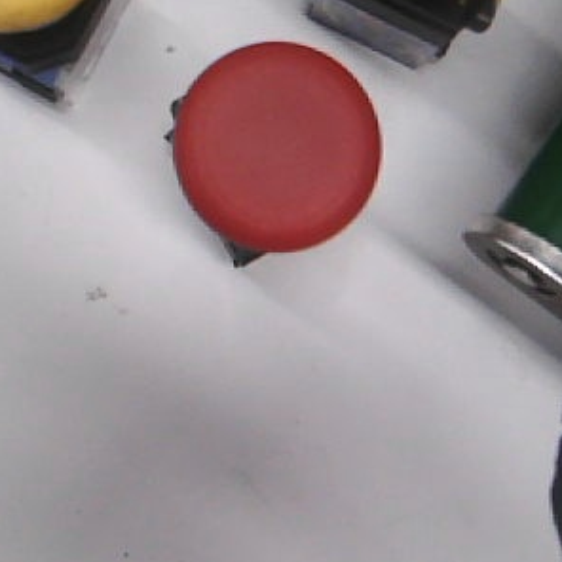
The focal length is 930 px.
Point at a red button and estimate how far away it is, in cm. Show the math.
Location: (276, 135)
Edges: (203, 73), (349, 219)
Apparent span = √((349 − 203)² + (219 − 73)²) = 206 px
True span ≈ 3.7 cm
Depth = focal length × true span / apparent span = 930 × 3.7 / 206 = 16.7 cm
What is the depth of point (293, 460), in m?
0.242
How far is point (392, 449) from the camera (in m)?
0.245
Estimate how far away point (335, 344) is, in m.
0.243
